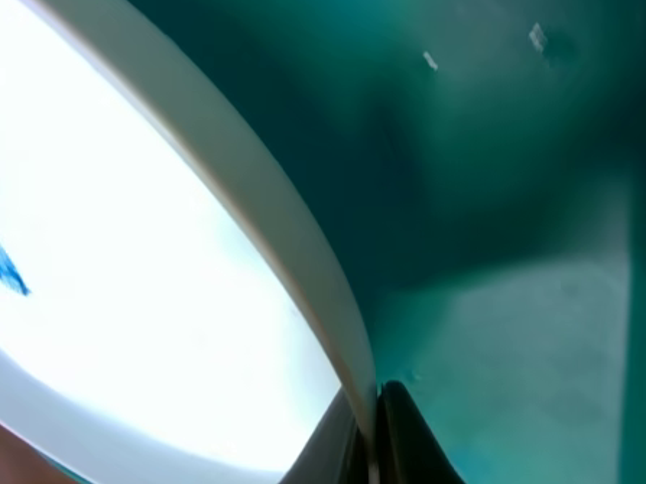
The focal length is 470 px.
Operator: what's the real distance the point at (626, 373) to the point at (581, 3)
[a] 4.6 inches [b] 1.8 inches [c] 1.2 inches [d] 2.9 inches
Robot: d
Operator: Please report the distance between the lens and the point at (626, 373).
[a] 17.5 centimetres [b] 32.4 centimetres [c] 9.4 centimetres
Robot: c
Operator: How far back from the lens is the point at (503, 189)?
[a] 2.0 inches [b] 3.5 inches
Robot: b
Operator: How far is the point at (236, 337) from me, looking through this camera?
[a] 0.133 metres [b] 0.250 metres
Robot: a
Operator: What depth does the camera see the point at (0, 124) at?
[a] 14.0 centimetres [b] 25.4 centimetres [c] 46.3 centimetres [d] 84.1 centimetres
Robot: a
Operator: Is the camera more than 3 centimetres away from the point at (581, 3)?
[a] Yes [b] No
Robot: a
